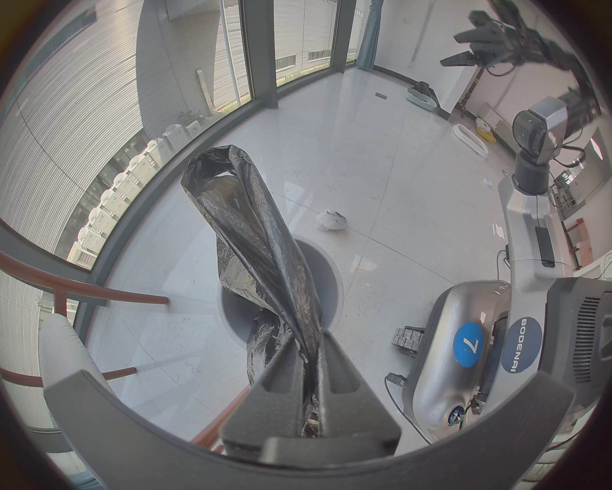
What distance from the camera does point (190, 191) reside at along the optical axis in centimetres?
9.0

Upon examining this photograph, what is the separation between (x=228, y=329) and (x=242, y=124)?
111.9cm

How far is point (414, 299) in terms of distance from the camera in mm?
518

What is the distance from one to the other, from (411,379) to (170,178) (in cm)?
116.0

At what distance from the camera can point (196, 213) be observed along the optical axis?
608 mm

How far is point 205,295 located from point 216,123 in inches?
37.82

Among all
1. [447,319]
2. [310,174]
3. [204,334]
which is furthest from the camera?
[310,174]

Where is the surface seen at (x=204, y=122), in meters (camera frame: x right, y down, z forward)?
(-0.570, -0.699, 0.715)

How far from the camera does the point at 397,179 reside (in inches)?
28.79

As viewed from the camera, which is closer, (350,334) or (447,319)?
(447,319)

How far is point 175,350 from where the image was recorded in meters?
0.41

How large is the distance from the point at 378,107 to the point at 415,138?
0.45 m

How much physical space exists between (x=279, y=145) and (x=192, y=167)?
0.82 m

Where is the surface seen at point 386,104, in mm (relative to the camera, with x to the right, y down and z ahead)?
(729, -1274, 1117)

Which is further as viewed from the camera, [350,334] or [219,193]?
[350,334]

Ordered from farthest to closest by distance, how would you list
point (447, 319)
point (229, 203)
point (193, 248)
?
point (193, 248) → point (447, 319) → point (229, 203)

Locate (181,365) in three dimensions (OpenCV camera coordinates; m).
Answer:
(-0.410, 0.396, 0.395)

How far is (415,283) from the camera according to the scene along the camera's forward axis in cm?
54.1

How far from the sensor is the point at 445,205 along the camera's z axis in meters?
0.70

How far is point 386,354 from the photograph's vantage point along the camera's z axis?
0.45 m

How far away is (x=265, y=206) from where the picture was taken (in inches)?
3.46

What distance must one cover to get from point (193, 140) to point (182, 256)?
0.67m

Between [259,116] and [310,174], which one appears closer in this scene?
[310,174]
